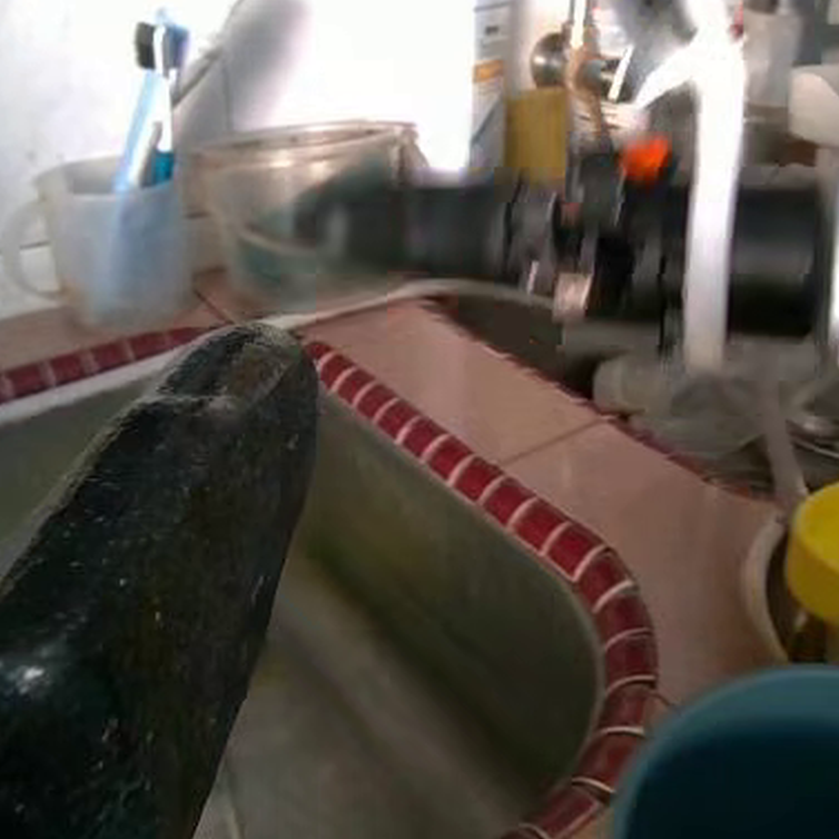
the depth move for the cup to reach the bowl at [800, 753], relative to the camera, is closer
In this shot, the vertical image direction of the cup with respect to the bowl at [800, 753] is up.
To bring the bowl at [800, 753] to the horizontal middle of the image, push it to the left.
